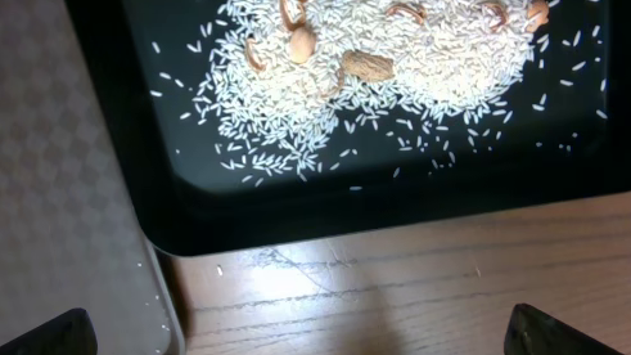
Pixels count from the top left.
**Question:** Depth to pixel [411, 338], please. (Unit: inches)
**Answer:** 11.3

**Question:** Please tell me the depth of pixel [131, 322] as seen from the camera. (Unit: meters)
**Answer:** 0.286

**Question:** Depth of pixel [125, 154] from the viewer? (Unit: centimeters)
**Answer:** 22.5

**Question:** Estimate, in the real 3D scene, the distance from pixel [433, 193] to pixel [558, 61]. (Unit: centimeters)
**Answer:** 9.5

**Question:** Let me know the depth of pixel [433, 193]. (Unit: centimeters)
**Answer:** 24.4

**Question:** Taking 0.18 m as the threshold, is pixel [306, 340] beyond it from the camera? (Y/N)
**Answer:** Y

